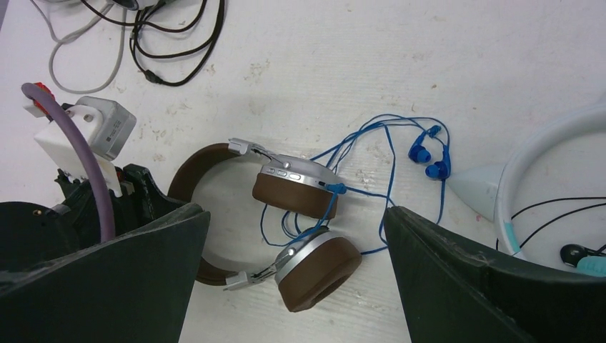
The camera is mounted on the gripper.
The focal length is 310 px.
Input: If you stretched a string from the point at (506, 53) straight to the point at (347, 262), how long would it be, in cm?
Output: 24.3
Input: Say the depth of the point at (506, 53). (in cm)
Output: 28.6
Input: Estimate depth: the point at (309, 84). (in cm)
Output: 35.1
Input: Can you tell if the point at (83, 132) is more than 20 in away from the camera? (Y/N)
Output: N
